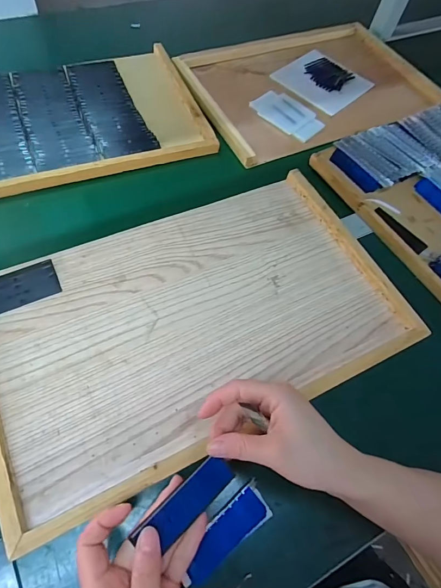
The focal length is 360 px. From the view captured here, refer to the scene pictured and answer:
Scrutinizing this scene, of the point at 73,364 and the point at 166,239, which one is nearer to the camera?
the point at 73,364

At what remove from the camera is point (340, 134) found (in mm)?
632

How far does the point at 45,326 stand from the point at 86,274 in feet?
0.266

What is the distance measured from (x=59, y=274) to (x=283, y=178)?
0.365 m

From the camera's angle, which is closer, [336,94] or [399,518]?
[399,518]

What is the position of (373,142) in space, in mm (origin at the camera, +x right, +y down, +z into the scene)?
(251, -251, 607)

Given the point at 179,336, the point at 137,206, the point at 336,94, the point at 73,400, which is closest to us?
the point at 73,400

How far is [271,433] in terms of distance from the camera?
30.3 centimetres

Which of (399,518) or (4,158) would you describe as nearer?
(399,518)

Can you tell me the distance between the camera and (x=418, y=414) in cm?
43.8

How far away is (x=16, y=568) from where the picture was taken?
1.033 feet

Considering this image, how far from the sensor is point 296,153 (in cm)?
61.0

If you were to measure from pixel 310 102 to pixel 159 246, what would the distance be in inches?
17.57

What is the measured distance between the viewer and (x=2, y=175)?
51.2cm

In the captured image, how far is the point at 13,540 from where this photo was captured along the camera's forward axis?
30.9cm

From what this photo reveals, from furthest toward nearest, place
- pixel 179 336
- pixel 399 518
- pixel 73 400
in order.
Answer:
pixel 179 336 → pixel 73 400 → pixel 399 518

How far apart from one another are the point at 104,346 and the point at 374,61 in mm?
803

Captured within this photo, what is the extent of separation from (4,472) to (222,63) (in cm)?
75.7

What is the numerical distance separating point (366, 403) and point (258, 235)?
254mm

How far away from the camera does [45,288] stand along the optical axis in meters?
0.431

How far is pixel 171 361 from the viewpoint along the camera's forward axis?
419 mm

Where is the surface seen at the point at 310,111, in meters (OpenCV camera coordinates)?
(0.163, -0.333, 0.661)

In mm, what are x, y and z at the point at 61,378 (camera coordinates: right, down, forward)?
(-175, 93, 389)
